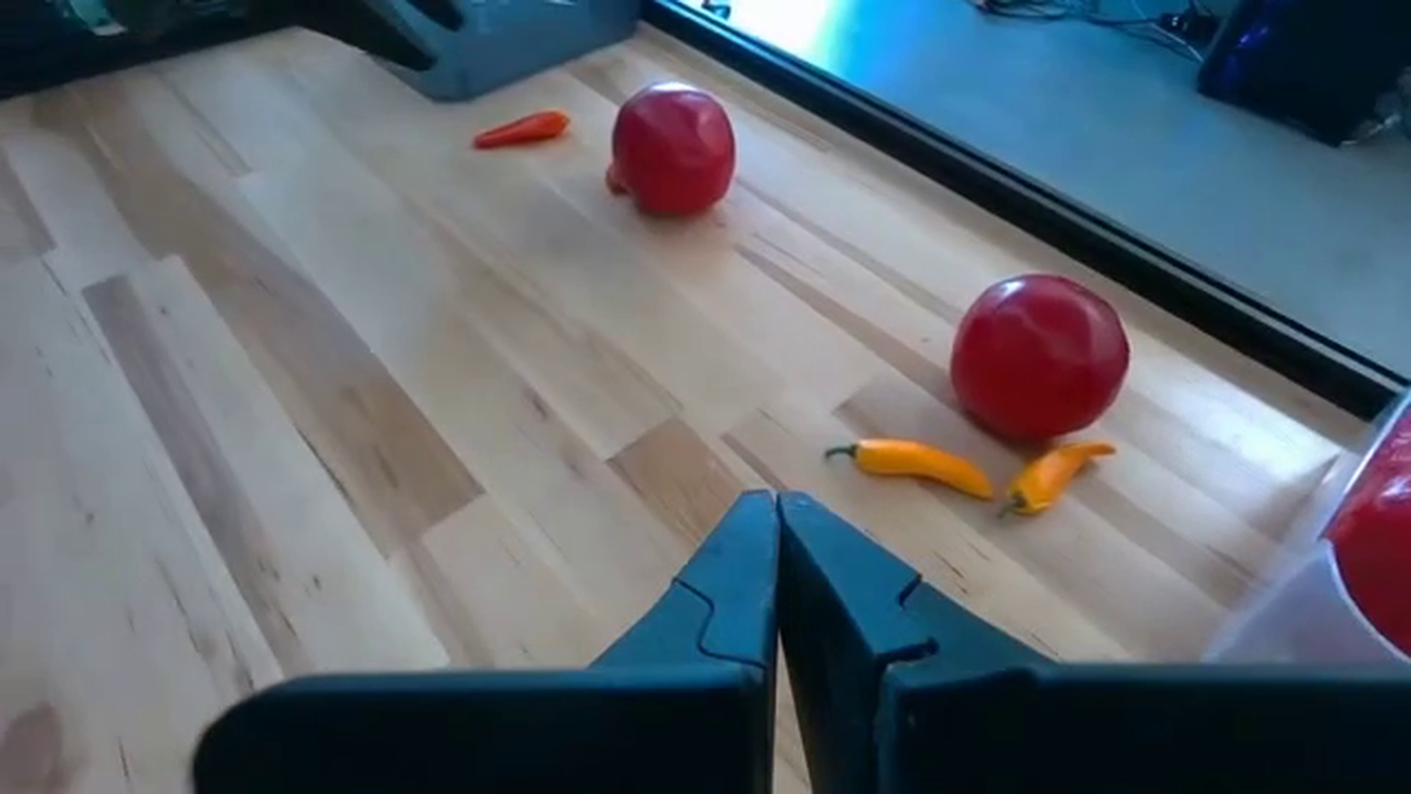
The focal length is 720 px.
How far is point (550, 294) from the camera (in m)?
0.36
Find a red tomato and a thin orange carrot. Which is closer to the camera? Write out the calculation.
Red tomato: pixel (1041, 353), depth ≈ 27.6 cm
Thin orange carrot: pixel (541, 124), depth ≈ 44.1 cm
Depths: 27.6 < 44.1
Closer to the camera: red tomato
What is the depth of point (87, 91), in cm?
46.2
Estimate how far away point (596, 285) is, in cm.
36.3
